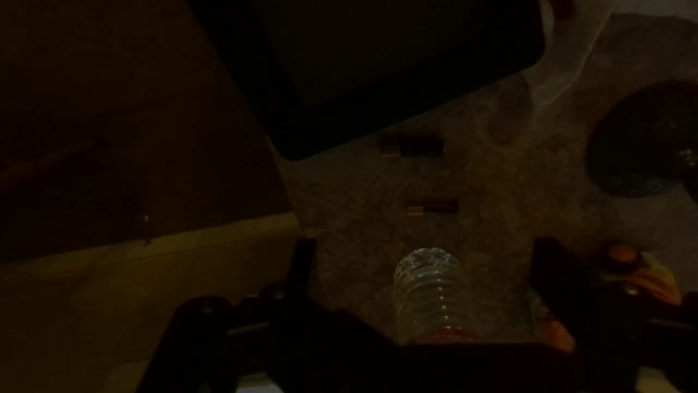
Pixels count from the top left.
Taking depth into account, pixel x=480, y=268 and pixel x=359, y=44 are 0.23 m apart.
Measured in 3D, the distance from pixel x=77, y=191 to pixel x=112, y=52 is 0.39 m.
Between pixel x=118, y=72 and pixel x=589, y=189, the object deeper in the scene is pixel x=118, y=72.
